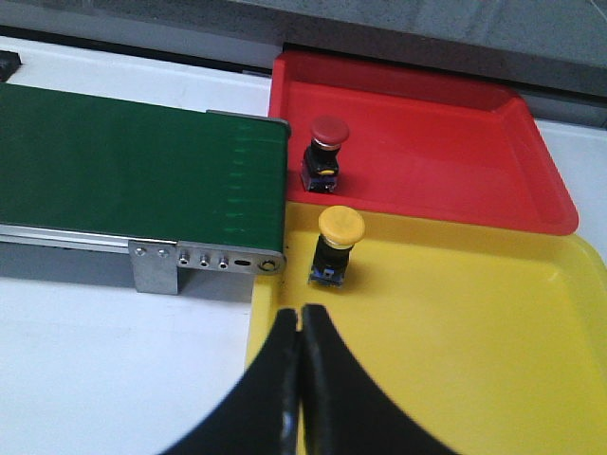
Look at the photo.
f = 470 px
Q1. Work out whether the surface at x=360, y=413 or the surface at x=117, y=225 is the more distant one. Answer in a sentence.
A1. It would be the surface at x=117, y=225.

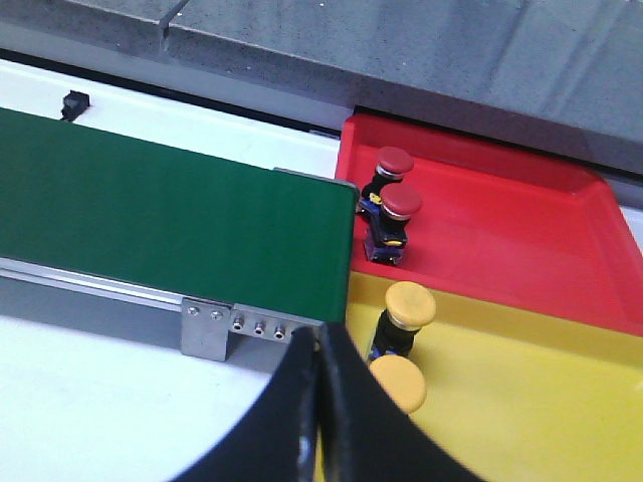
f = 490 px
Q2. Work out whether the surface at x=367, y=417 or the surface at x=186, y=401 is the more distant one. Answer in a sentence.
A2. It would be the surface at x=186, y=401.

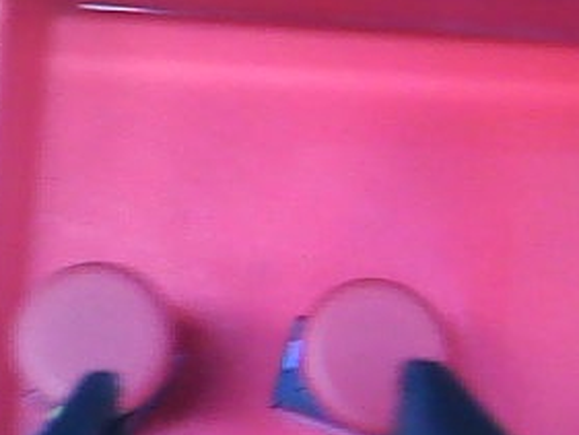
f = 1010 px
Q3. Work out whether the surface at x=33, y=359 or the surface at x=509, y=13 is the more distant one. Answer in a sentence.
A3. It would be the surface at x=509, y=13.

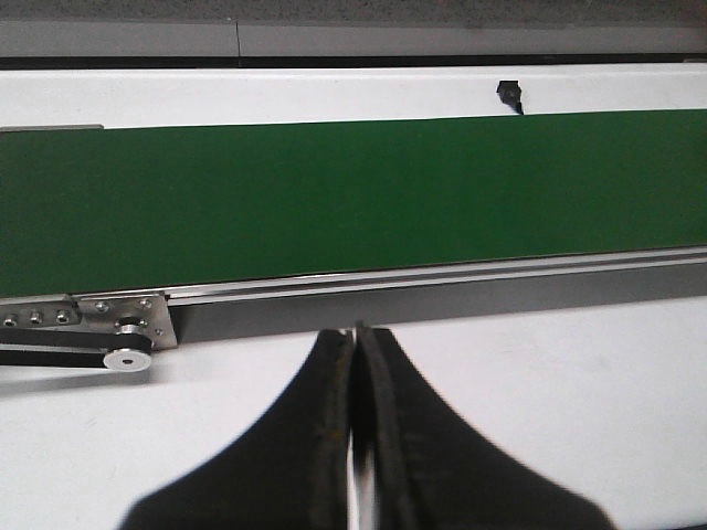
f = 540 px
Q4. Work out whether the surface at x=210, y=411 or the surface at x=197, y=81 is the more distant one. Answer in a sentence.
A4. It would be the surface at x=197, y=81.

